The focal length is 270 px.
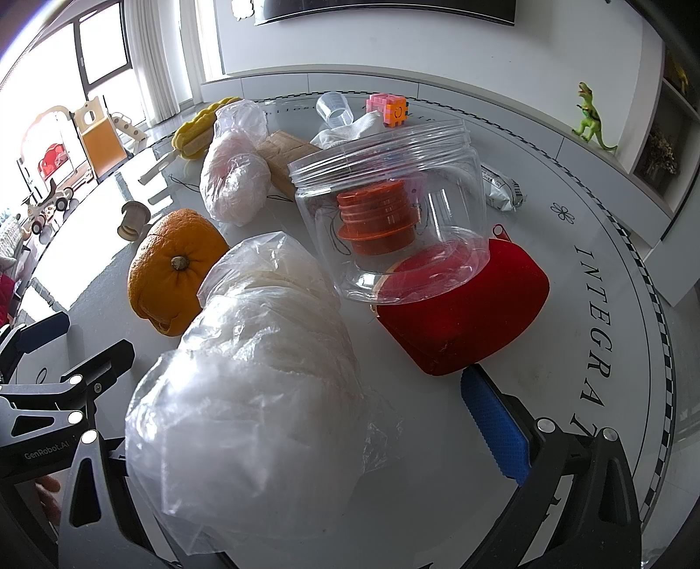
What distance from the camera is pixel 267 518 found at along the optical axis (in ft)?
0.13

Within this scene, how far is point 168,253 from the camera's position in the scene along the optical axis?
102mm

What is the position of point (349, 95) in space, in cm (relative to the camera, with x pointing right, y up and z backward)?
(-0.1, 37.9, -40.6)

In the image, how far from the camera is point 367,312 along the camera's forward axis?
13.3 cm

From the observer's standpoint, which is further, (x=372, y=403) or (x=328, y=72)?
(x=328, y=72)

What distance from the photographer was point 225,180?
15.1 cm

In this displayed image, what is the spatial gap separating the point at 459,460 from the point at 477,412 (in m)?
0.02

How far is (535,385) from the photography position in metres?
0.11

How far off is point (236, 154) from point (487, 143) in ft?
1.02

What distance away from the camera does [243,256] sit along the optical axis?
8.8cm

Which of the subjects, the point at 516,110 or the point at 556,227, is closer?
the point at 556,227

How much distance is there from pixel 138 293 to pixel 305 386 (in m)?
0.10

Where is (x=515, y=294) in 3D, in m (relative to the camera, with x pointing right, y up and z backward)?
(0.068, 0.000, -0.095)

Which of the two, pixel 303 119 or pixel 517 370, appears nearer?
pixel 517 370

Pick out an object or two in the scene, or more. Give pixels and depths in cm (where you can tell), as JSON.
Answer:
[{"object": "clear cup", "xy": [335, 112]}, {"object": "wrapper", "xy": [503, 193], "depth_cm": 16.9}, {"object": "red case", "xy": [464, 307], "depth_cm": 9.5}, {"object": "crumpled white plastic bag", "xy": [258, 385], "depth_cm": 5.5}, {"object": "clear jar", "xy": [394, 219]}]

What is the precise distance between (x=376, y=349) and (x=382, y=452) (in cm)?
4.7

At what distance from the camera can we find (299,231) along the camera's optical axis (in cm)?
16.6

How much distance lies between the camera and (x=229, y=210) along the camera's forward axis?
0.16 metres
